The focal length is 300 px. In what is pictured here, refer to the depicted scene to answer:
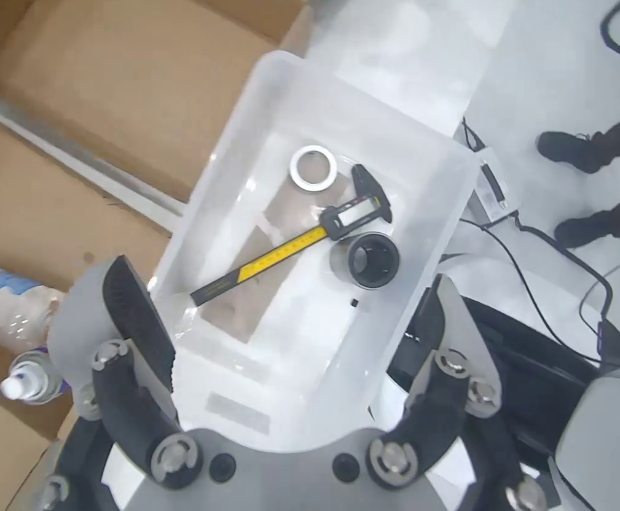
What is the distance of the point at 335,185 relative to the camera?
0.329 m

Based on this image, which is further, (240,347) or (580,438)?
(580,438)

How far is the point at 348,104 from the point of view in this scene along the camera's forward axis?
250 mm

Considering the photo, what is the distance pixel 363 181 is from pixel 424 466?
291 mm

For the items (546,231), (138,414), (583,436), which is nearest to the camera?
(138,414)

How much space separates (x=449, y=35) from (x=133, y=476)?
0.628 meters

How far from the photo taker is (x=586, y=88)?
1171mm

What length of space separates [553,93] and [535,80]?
87 mm

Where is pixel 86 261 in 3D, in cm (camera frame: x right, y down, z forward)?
(-24.3, 0.6, 29.5)

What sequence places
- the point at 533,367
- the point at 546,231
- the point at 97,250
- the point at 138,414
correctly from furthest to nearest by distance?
the point at 546,231
the point at 533,367
the point at 97,250
the point at 138,414

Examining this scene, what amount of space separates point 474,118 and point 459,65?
92.1cm

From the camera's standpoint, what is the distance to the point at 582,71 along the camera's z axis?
117.1 centimetres

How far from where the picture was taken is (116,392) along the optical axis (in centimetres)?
6.9

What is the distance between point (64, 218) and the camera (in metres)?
0.292

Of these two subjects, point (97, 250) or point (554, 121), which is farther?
point (554, 121)

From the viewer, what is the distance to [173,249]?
0.706 ft

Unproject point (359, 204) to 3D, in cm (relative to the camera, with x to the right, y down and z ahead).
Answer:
(5.2, -5.4, 31.7)

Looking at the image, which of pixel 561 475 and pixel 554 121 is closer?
pixel 561 475

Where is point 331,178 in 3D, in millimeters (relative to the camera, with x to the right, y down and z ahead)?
(23, -81, 315)

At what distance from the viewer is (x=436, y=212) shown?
0.278 m

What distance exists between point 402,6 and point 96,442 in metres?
0.466

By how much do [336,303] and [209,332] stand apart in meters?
0.143

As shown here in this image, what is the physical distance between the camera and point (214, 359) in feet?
1.026
